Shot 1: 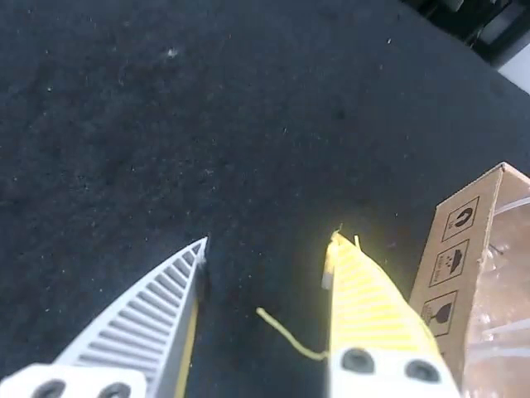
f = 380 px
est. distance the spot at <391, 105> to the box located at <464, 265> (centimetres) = 14.1
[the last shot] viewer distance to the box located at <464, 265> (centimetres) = 18.2
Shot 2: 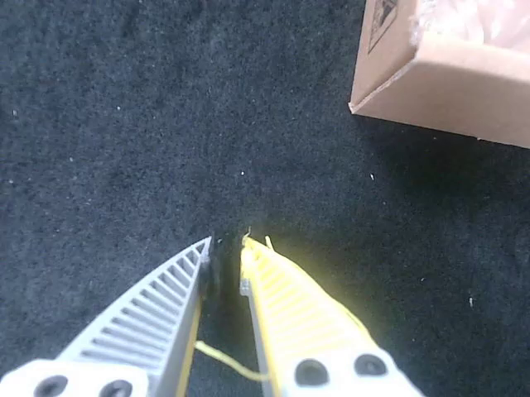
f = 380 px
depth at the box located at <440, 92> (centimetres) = 10.0
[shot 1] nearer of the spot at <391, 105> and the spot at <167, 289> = spot at <167, 289>
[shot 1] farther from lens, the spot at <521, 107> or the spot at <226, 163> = spot at <521, 107>
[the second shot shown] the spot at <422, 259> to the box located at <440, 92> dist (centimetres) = 6.3
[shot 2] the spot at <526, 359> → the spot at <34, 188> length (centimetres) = 18.7
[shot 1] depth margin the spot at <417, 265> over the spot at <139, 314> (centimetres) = 12.5
